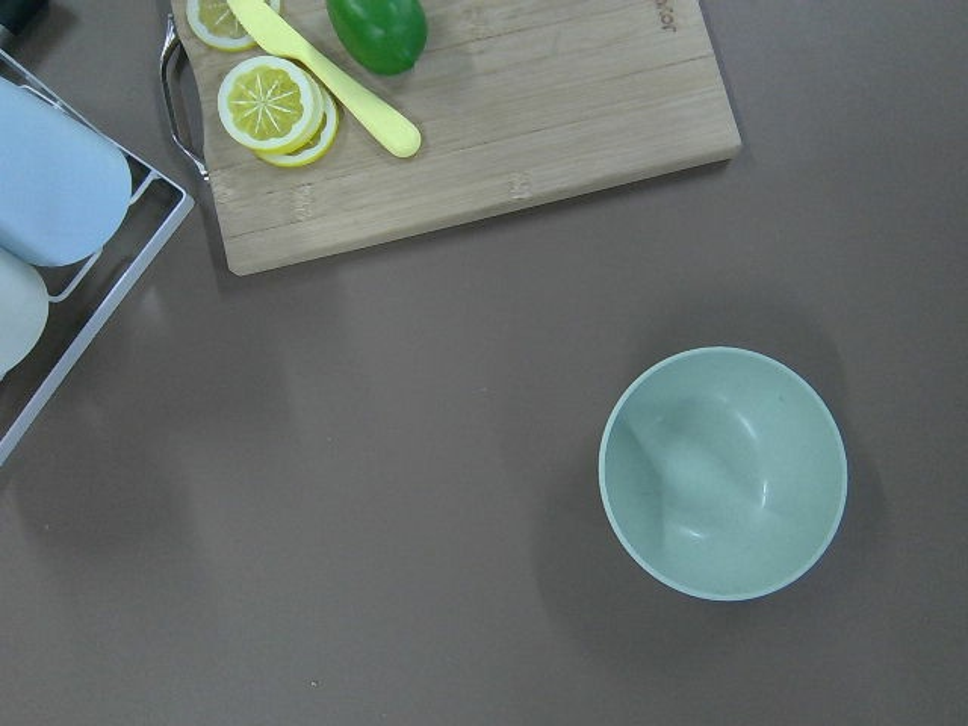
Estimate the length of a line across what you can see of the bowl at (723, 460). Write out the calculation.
Actual span ≈ 13.7 cm
Opposite edges: (723, 348), (723, 599)
Span in the image = 599 - 348 = 251 px
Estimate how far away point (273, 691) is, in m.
0.414
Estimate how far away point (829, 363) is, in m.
0.446
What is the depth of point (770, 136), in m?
0.460
